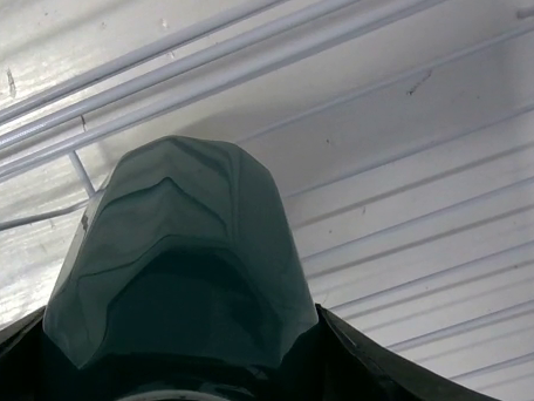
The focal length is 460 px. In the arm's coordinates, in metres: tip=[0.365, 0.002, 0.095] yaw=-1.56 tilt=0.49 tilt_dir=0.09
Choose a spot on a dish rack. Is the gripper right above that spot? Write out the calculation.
Dish rack: pixel (397, 104)
Going straight down, the gripper lands at: (183, 317)
Gap right in the image ≈ 0.089 m
Gap up in the image ≈ 0.061 m
Image right, in the arm's axes = (cos(yaw), sin(yaw)) = (cos(-1.56), sin(-1.56)) = (0.011, -1.000)
Image up, in the arm's axes = (-sin(yaw), cos(yaw)) = (1.000, 0.011)
Move = gap right * image right + gap up * image up = 0.089 * (0.011, -1.000) + 0.061 * (1.000, 0.011) = (0.062, -0.088) m
New position = tip + move = (0.365, 0.002) + (0.062, -0.088) = (0.427, -0.086) m
Length of the move = sqrt(0.062^2 + (-0.088)^2) = 0.108 m
Lined up (within 0.02 m)? 0.108 >= 0.02, so no
